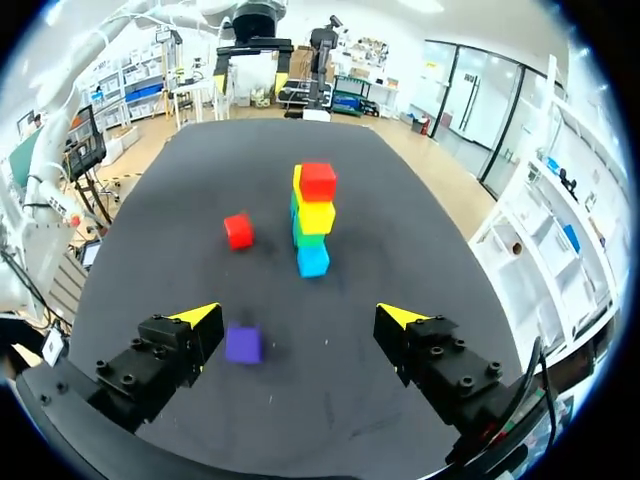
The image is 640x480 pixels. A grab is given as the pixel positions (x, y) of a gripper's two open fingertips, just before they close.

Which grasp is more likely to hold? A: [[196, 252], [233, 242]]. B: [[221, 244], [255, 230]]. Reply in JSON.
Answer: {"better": "B", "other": "finger_hits_object"}

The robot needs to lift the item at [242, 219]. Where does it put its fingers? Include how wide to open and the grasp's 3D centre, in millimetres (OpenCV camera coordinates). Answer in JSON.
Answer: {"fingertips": [[220, 240], [257, 231]], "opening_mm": 52, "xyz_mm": [-90, 5, 276]}

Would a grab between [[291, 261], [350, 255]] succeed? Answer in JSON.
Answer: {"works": false, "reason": "misses"}

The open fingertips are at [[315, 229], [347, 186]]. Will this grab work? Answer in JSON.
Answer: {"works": false, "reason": "slips"}

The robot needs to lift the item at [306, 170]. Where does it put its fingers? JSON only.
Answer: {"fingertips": [[291, 206], [341, 203]]}

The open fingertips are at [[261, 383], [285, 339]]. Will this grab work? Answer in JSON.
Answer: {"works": false, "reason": "slips"}

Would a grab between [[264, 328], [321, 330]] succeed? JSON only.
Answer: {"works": false, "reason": "finger_hits_object"}

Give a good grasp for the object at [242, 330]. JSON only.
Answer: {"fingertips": [[220, 346], [273, 350]]}

